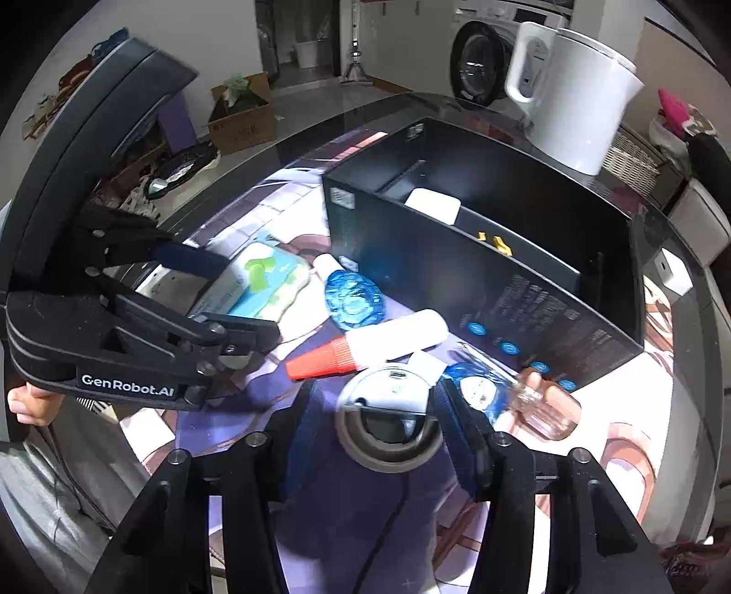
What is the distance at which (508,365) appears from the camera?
15.2cm

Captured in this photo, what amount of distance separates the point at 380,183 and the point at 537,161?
0.12 metres

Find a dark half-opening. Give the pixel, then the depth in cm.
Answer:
(389, 425), 12.5 cm

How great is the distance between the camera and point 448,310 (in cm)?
15.0

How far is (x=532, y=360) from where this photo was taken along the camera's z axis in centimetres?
13.5

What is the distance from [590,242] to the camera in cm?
16.6

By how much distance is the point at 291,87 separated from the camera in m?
1.64

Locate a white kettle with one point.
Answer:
(580,91)

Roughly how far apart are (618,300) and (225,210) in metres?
0.32

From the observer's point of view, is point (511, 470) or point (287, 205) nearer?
point (511, 470)

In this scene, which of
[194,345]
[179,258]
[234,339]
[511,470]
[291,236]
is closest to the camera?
[511,470]

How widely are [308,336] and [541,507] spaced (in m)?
0.17

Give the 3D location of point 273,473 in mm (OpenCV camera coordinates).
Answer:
(-29, 43, 65)

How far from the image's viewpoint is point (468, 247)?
0.11 m

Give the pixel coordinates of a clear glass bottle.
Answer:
(543,406)

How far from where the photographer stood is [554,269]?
192mm

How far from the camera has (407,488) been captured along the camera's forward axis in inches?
4.80

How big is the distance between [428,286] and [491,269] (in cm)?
4.1

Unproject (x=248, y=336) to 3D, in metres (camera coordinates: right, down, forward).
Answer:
(-0.064, 0.010, 0.127)

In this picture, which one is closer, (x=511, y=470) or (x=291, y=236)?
(x=511, y=470)
